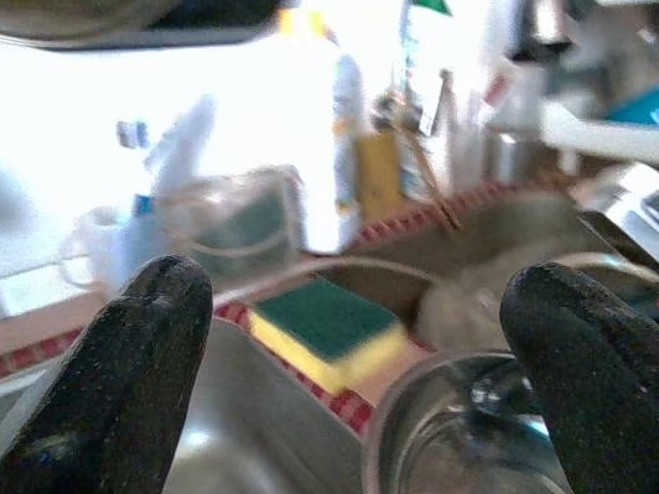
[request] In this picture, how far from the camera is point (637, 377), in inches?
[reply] It's roughly 2.6 in from the lens.
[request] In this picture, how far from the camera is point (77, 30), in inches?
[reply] It's roughly 14.1 in from the lens.
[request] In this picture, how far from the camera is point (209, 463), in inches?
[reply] It's roughly 17.5 in from the lens.
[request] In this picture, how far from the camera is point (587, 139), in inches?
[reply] It's roughly 24.6 in from the lens.
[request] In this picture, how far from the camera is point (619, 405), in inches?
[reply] It's roughly 2.7 in from the lens.
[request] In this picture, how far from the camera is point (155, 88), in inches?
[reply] It's roughly 17.5 in from the lens.
